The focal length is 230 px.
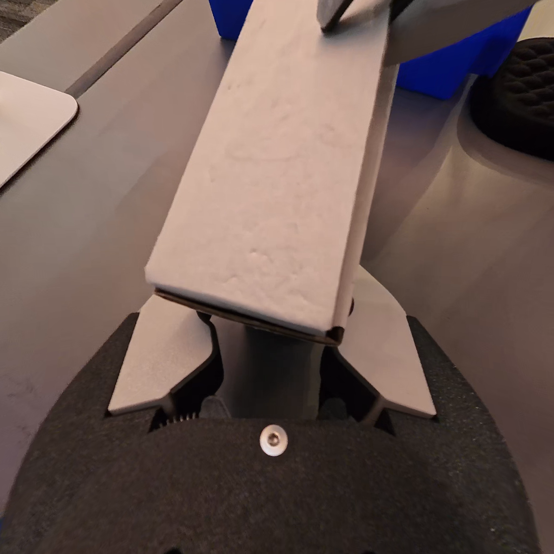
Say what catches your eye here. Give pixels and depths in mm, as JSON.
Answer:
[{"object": "table", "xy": [105, 239], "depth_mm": 191}]

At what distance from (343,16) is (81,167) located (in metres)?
0.257

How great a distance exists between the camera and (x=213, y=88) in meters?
0.246

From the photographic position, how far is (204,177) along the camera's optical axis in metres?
0.064

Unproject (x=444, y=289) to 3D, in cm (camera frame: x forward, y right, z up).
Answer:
(16.1, 11.6, -0.8)

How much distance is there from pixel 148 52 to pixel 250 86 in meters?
0.329

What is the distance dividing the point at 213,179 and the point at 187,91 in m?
0.263

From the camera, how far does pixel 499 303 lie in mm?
155

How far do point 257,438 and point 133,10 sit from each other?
1.645ft

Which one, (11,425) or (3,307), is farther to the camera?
(3,307)

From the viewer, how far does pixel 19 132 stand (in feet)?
0.772

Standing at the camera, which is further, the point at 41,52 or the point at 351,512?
the point at 41,52

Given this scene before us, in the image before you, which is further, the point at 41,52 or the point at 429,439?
the point at 41,52

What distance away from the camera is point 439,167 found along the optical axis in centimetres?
19.5

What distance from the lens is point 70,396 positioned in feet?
0.197

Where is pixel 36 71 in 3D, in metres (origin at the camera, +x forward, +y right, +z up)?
(0.276, -0.285, 0.243)

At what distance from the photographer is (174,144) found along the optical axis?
0.223m

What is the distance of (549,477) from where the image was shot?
0.123 metres
